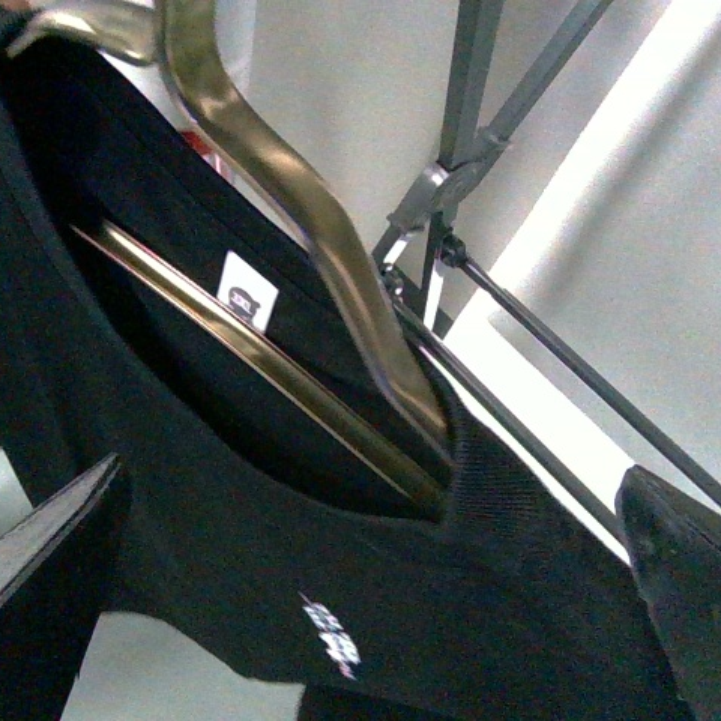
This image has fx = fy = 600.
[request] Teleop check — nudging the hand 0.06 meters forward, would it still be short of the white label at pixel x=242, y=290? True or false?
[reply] true
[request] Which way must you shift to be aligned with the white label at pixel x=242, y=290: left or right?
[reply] left
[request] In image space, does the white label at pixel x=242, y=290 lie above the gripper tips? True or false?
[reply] true
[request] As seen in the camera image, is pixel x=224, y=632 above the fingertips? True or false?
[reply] false
